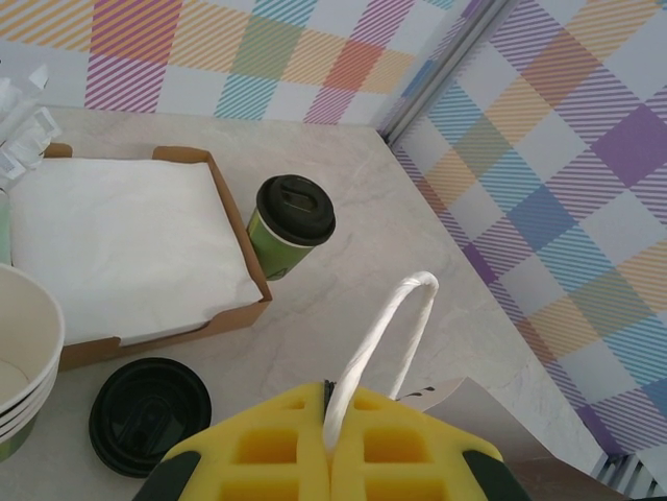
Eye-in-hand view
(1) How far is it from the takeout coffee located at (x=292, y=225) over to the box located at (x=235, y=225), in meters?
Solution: About 0.088 meters.
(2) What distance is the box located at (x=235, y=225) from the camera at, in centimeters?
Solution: About 45.6 centimeters.
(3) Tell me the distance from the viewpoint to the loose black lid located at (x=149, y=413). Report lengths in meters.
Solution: About 0.332 meters.
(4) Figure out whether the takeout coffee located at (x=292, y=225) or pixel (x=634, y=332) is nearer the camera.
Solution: The takeout coffee located at (x=292, y=225).
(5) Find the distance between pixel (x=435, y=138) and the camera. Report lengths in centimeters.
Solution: About 85.5 centimeters.
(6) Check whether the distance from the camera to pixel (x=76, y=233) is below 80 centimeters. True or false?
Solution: True.
